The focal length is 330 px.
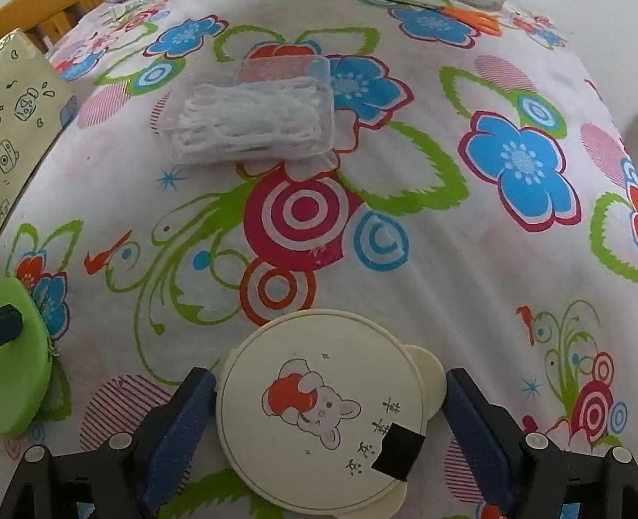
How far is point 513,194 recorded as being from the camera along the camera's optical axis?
14.8cm

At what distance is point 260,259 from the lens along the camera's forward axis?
0.136 m

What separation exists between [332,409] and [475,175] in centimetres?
13.1

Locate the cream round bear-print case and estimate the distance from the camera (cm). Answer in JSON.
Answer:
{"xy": [321, 415], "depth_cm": 10.2}

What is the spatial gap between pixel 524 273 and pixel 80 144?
281mm

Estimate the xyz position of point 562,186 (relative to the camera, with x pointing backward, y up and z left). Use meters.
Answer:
(-0.152, 0.046, -0.141)

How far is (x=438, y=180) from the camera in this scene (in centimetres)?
15.1

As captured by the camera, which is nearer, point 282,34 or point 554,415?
point 554,415

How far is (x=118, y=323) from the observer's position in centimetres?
12.6

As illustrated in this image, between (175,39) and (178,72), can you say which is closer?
(178,72)

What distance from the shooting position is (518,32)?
241 millimetres

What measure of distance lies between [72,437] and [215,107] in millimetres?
178

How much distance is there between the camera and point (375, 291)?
12.9cm

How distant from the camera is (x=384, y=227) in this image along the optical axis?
0.461ft

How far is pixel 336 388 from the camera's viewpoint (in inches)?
4.17

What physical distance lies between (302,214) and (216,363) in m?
0.072

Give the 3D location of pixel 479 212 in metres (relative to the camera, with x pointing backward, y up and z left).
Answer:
(-0.143, 0.023, -0.076)

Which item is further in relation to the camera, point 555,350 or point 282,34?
point 282,34
